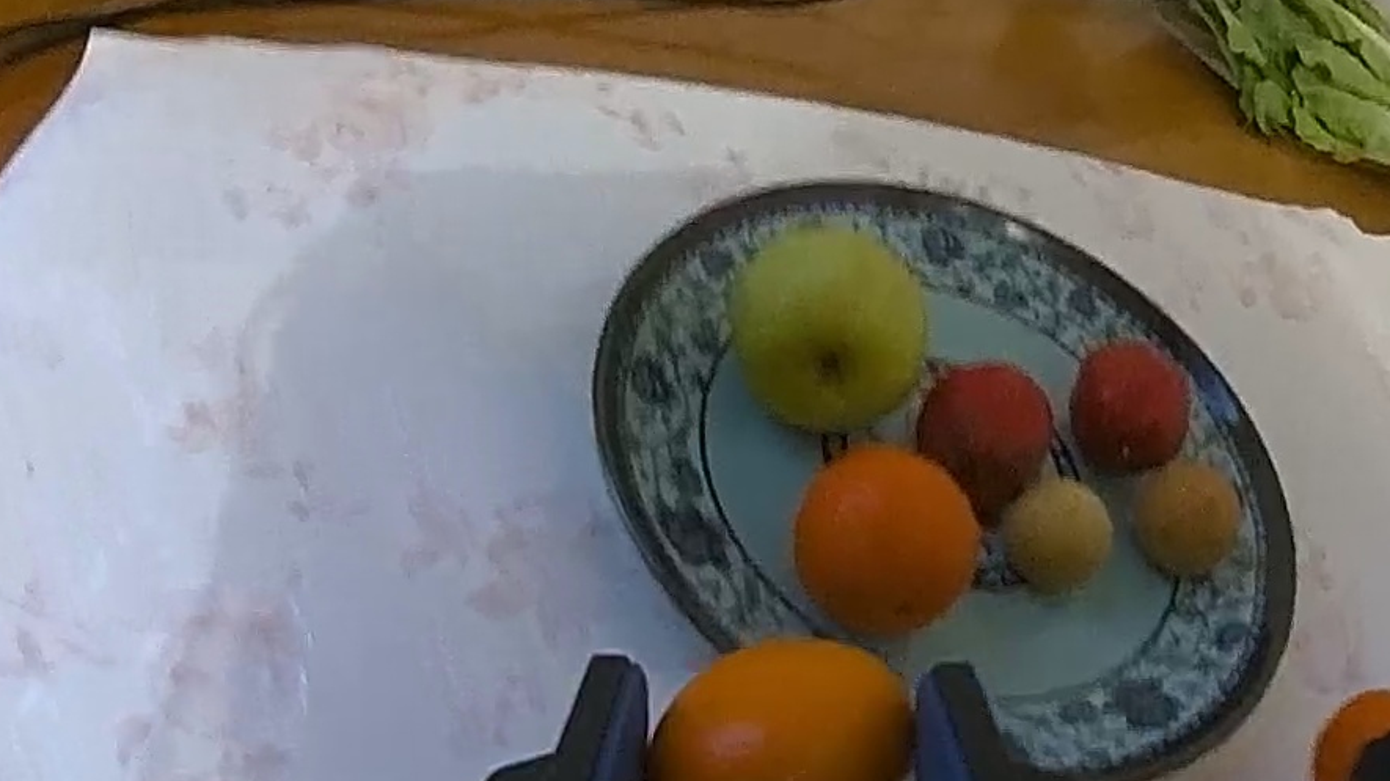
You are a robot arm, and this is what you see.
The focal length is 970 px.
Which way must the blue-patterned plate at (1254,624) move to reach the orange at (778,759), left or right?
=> left
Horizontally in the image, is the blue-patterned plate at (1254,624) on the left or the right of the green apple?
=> right
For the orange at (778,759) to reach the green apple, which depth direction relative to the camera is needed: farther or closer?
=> farther
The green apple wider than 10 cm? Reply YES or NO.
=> NO
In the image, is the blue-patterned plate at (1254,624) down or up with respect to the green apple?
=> down
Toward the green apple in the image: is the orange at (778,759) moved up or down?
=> up
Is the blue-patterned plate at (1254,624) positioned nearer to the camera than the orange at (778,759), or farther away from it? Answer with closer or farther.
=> farther
